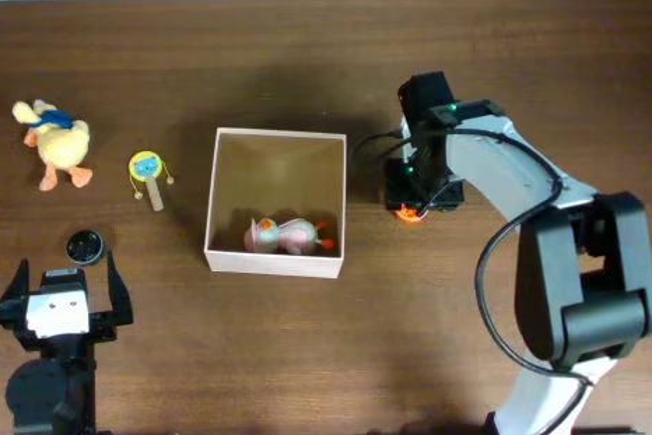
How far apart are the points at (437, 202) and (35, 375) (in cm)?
52.5
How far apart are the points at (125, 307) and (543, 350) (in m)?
0.444
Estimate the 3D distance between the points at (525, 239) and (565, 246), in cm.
3.0
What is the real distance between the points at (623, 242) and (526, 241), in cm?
7.1
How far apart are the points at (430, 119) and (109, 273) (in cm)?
40.5
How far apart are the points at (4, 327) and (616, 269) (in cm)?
62.0
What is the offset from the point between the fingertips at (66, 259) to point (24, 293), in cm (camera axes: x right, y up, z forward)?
-4.3, -3.7, -1.8
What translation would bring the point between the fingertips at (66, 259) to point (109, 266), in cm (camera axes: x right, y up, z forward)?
5.7, -0.6, -1.8
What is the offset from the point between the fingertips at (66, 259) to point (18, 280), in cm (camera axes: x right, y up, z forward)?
-4.1, -1.9, -4.1
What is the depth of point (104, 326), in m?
0.711
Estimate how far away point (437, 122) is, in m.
0.688
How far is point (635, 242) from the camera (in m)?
0.495
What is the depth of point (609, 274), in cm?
51.8
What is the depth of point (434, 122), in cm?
69.6
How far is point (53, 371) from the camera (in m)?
0.598
